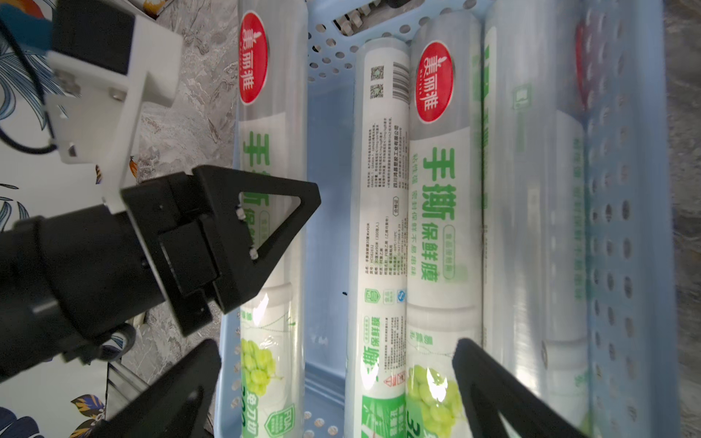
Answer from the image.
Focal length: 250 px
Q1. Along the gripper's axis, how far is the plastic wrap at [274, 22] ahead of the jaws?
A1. Around 13.8 centimeters

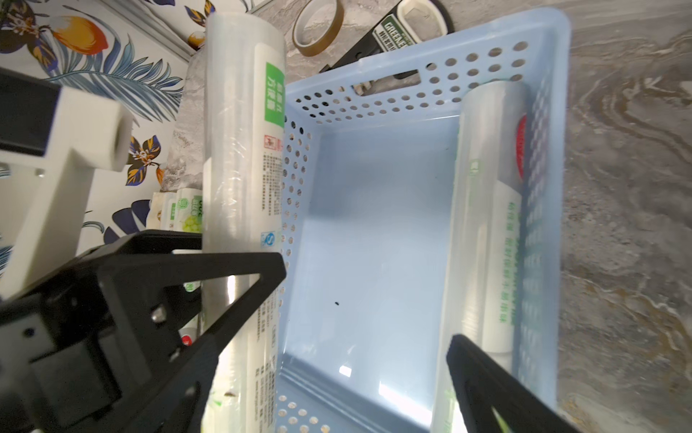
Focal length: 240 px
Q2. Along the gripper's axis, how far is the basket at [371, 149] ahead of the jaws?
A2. Around 23.8 centimeters

